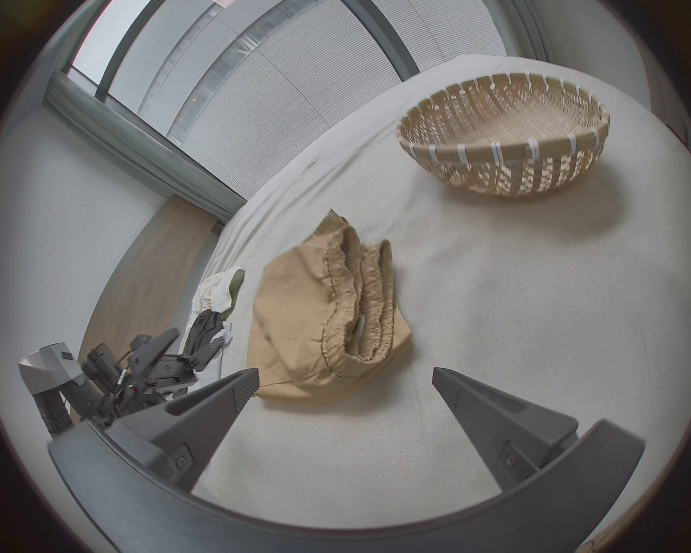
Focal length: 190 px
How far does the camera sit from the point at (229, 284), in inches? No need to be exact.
19 in
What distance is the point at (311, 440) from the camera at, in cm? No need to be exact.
17 cm
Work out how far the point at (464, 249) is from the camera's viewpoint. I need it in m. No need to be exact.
0.16 m
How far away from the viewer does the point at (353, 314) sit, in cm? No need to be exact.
16 cm
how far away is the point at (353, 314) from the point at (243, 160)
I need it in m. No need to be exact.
1.38 m
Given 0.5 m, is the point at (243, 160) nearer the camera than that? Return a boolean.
false
